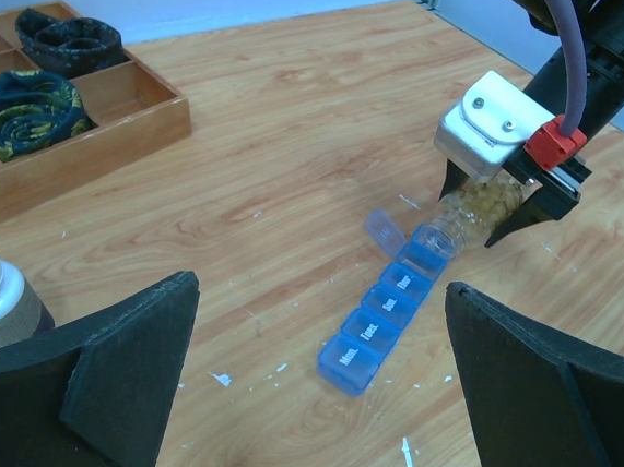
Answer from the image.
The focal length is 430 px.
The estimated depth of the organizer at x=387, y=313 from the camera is 323 mm.
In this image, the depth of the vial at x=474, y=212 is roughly 337 mm.
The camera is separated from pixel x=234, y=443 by 274 mm.
